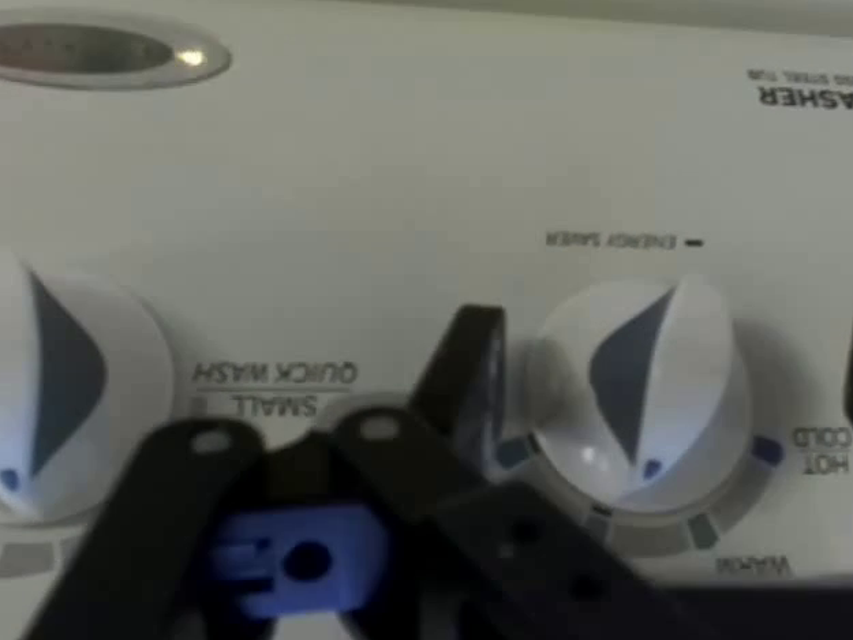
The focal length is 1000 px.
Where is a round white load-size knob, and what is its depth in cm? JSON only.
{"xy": [640, 410], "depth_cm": 15.0}
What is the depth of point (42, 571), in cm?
14.7
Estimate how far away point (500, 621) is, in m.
0.097
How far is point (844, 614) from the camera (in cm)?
9.2
